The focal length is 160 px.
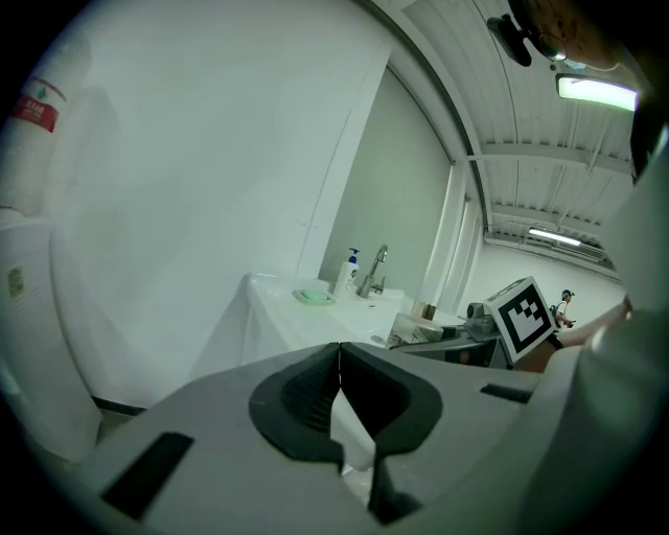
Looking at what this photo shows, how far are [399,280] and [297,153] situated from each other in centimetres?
111.0

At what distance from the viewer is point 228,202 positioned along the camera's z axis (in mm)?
371

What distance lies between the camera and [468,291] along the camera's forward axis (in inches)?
102.43

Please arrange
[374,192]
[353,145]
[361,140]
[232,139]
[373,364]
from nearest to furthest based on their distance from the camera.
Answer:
[373,364]
[232,139]
[353,145]
[361,140]
[374,192]

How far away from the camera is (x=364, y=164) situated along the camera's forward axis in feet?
2.373

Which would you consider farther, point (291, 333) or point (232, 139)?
point (232, 139)

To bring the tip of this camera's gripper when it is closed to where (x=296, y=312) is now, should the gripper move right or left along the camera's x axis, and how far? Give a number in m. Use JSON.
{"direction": "left", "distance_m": 0.109}

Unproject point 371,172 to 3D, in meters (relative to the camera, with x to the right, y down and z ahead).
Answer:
(0.197, -0.506, 0.765)

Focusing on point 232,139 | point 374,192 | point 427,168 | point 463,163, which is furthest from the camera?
point 463,163

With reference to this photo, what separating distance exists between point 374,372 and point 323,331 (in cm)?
30.2

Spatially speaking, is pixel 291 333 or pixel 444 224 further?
pixel 444 224

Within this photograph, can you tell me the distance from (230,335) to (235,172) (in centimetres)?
51.0

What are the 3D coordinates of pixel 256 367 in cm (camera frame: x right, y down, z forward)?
(-4.2, 5.4, 7.1)

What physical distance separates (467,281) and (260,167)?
11.053 feet

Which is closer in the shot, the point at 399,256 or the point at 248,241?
the point at 248,241

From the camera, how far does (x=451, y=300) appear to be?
207.2 cm

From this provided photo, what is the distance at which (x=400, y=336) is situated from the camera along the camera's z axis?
0.610ft

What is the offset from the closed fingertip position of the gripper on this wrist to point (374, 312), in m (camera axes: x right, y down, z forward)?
(0.173, 0.156, 0.579)

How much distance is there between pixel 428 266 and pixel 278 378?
179.5cm

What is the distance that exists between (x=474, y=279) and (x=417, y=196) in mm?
2963

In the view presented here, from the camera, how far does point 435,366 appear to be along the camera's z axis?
0.219 feet

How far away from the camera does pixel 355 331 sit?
61.8cm

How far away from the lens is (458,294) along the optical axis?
96.08 inches

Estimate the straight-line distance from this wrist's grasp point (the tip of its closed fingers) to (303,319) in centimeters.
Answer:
29.4

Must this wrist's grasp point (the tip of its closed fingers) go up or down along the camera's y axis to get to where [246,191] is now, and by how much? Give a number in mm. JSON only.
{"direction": "up", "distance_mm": 268}

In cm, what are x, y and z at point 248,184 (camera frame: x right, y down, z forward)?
(-24.7, -23.6, 38.9)

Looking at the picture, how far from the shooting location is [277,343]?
24.4 cm
